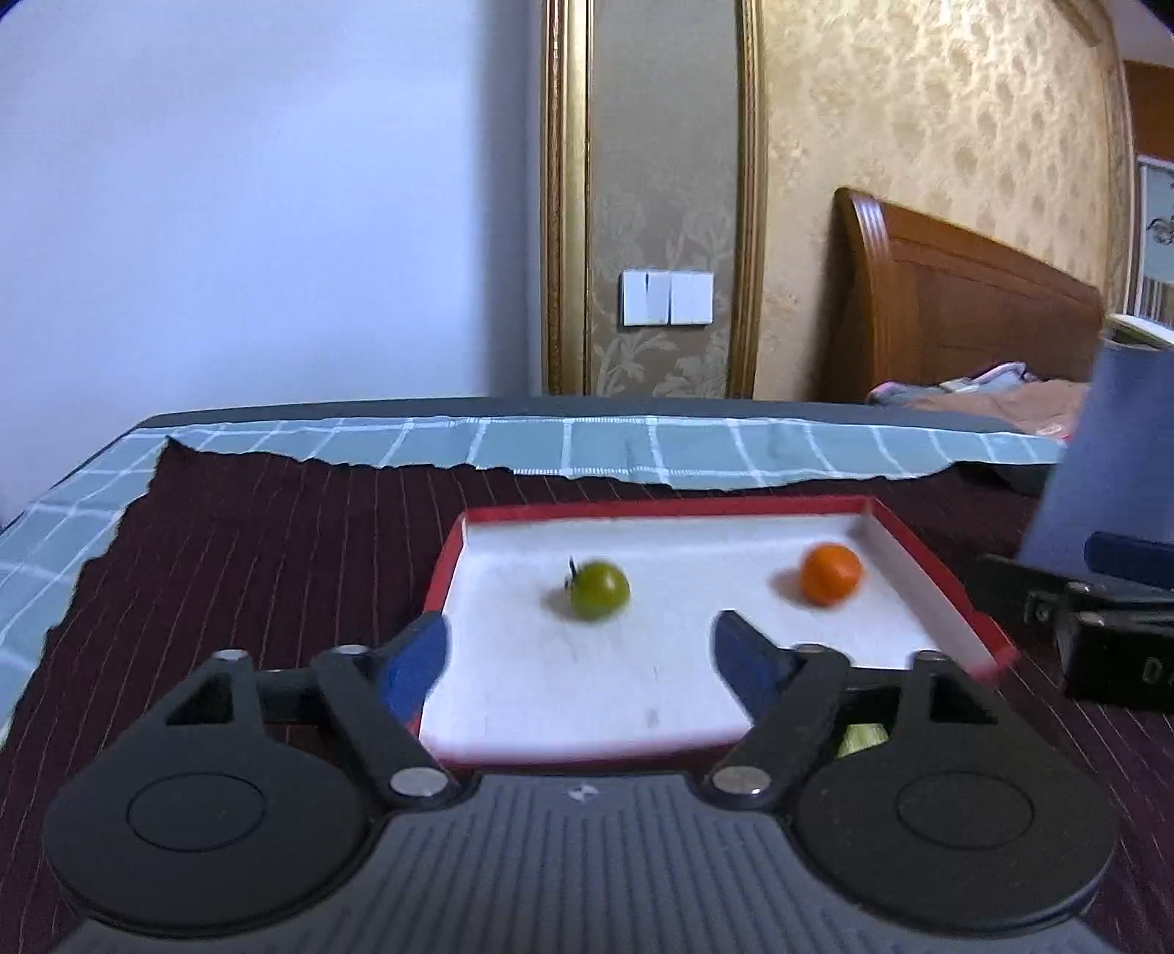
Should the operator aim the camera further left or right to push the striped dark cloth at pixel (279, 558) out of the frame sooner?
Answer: Right.
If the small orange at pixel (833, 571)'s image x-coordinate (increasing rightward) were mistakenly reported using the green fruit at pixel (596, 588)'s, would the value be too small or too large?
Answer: Too small.
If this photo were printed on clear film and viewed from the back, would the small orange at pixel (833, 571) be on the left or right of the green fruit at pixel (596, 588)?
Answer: Left.
